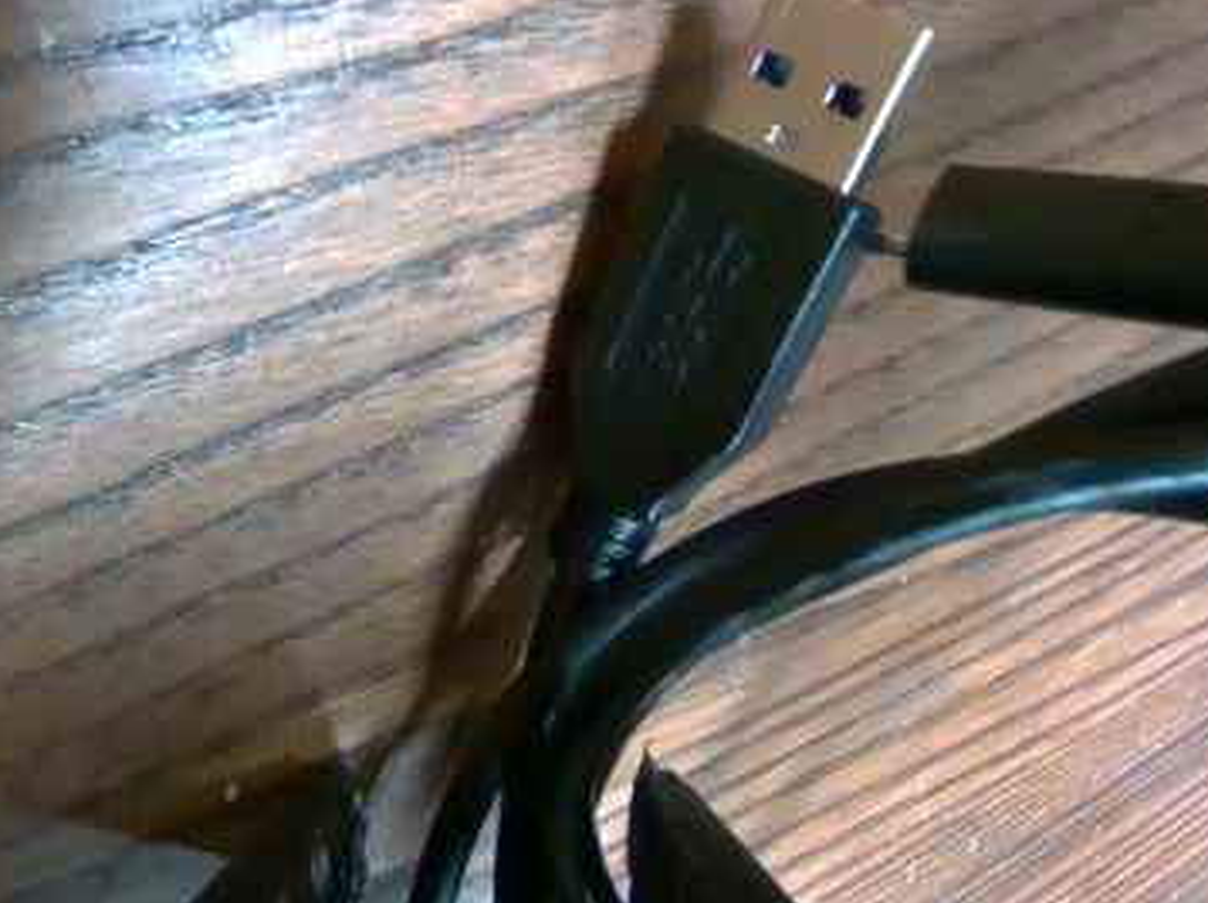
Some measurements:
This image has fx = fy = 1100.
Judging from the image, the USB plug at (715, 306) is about four centimetres long.
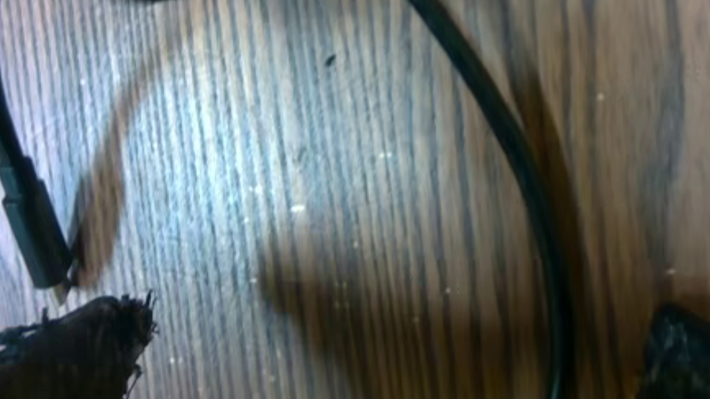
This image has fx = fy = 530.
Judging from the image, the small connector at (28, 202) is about three centimetres long.
